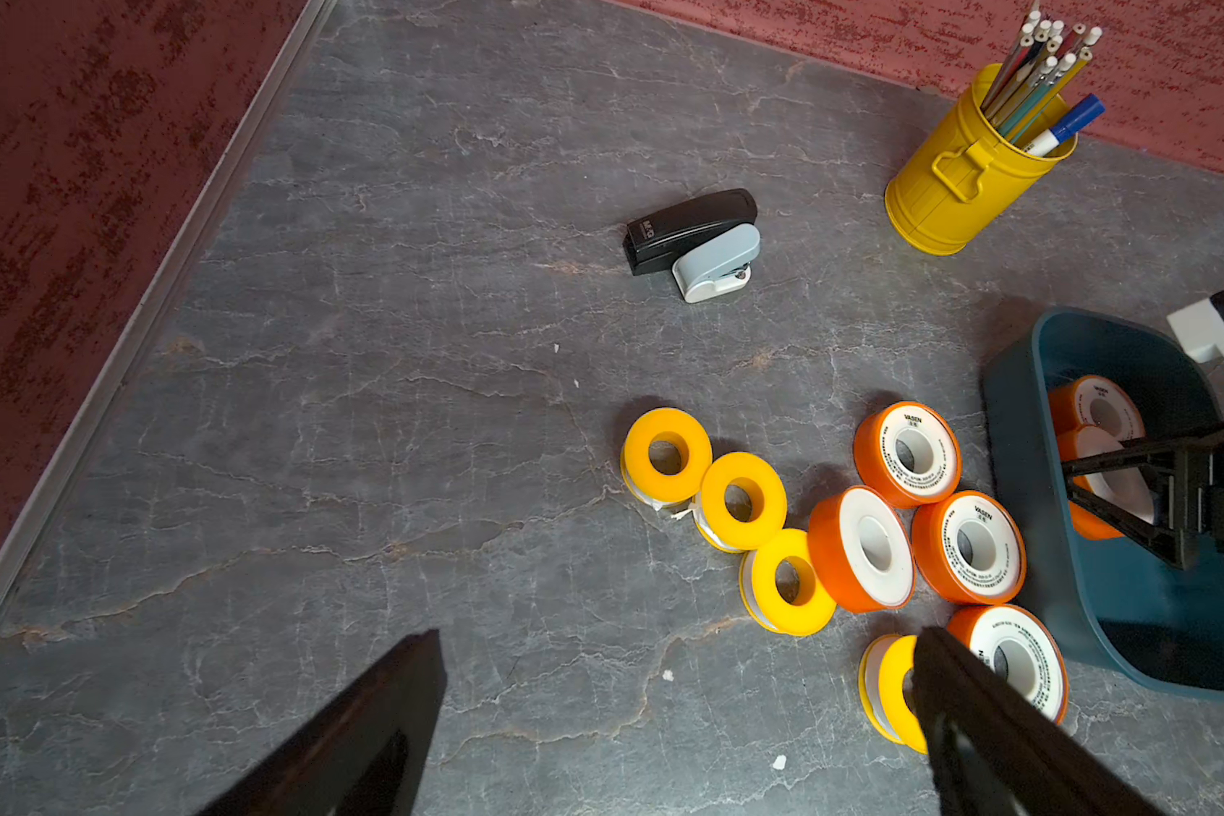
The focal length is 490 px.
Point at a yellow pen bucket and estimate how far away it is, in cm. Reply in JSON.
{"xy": [966, 175], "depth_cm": 38.8}
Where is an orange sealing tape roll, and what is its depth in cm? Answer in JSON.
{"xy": [908, 459], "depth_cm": 37.9}
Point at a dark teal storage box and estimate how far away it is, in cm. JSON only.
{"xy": [1193, 630], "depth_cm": 35.7}
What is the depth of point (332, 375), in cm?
31.1
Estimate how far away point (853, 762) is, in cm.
29.4
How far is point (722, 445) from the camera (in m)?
0.35
